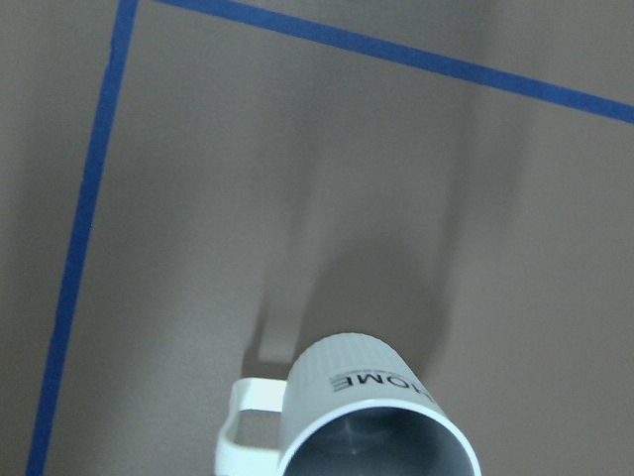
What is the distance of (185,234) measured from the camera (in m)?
0.260

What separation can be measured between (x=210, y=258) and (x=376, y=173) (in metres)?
0.108

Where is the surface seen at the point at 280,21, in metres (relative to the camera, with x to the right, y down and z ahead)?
(-0.021, -0.118, 0.252)

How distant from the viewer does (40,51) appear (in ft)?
0.808

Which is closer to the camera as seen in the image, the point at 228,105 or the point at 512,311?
the point at 228,105

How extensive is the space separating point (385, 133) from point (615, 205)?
0.480 feet

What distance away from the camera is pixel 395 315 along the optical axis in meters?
0.273

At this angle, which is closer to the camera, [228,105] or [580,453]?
[228,105]

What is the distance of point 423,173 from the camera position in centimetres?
26.6

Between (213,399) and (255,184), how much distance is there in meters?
0.129

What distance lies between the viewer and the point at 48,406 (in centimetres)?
26.5

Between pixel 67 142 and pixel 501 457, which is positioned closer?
pixel 67 142

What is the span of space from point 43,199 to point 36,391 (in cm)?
11.1

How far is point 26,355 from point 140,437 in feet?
0.265

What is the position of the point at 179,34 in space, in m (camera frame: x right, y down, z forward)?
(-0.075, -0.110, 0.250)

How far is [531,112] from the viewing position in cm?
26.6

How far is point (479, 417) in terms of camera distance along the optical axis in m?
0.283

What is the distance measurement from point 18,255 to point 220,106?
140 mm

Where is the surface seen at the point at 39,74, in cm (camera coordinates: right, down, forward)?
(-15.1, -8.8, 24.7)

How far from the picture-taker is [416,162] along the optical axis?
0.265 m

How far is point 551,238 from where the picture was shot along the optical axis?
0.274 metres
